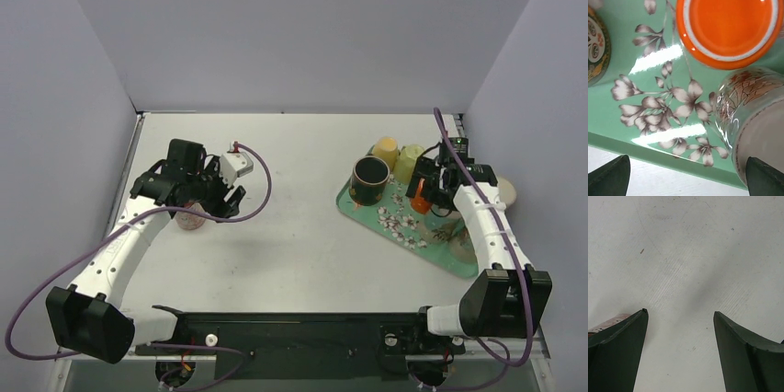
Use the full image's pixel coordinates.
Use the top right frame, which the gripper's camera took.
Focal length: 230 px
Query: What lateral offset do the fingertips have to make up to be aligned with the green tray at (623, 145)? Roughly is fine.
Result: left by 3 inches
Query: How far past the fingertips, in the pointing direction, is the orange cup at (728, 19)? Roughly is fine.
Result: 4 inches
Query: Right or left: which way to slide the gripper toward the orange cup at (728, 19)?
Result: right
